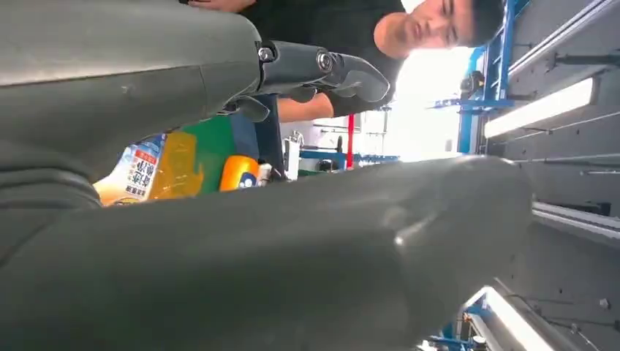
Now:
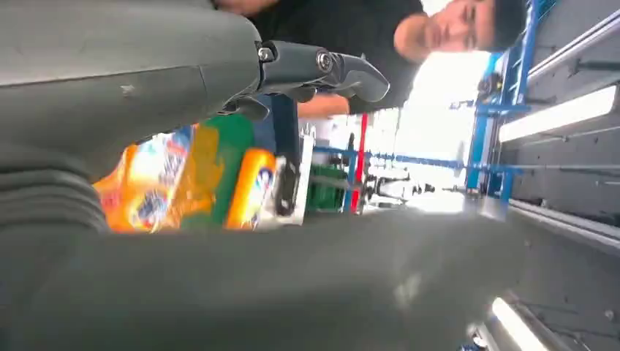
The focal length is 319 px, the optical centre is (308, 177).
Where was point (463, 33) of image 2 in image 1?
[443, 27]
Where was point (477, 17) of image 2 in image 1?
[455, 10]
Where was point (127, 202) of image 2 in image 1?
hidden
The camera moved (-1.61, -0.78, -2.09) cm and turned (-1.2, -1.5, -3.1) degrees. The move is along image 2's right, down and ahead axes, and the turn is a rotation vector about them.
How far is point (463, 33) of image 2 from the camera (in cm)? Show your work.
In image 1: (443, 27)
Lens distortion: small
Corrected for the turn = (443, 27) rotated by (1.2, 1.5, 3.1) degrees = (463, 25)
Shift in y = 25 - 33 = -8 px, too small to triangulate
Depth: about 87.8 cm
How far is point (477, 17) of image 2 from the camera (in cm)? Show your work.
In image 1: (455, 10)
Lens distortion: small
Corrected for the turn = (455, 10) rotated by (1.2, 1.5, 3.1) degrees = (476, 8)
Shift in y = 8 - 17 = -9 px, too small to triangulate
Depth: about 84.8 cm
